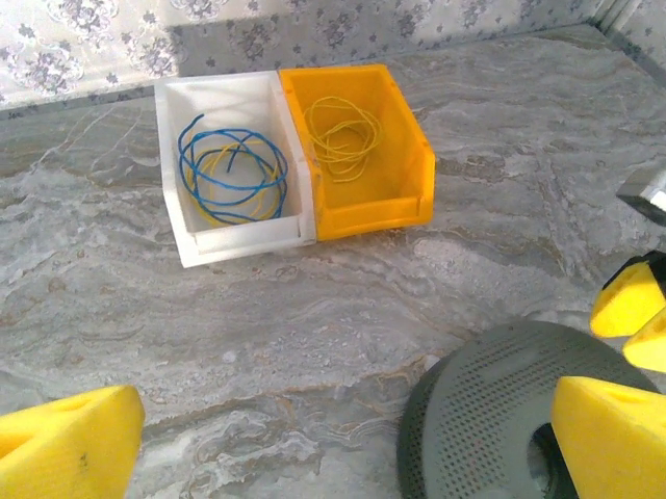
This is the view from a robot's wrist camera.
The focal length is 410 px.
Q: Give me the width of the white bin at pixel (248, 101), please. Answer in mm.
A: Somewhere near 121 mm.
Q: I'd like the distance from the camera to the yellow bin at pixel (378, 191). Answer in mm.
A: Roughly 454 mm.
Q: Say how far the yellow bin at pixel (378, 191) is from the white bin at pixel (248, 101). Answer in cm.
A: Roughly 17.0 cm.
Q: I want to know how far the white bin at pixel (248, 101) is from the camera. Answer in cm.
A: It's about 43.2 cm away.
